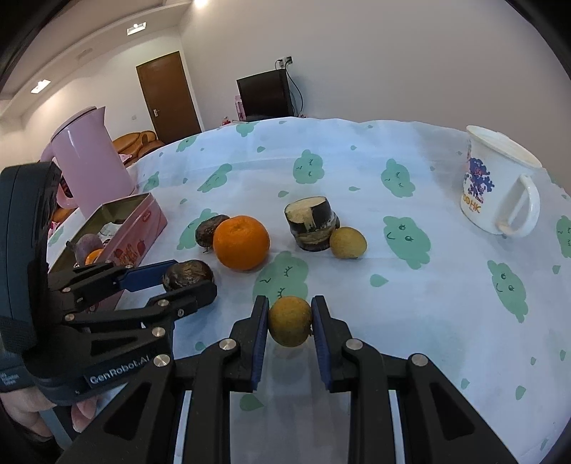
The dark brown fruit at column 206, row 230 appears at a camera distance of 0.19 meters.
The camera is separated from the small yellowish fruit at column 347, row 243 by 0.16 meters.
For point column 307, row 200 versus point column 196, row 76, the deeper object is point column 196, row 76.
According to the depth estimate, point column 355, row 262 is 0.17 meters from the camera.
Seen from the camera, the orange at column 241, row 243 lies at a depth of 0.16 meters.
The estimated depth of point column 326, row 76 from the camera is 1.15 meters.
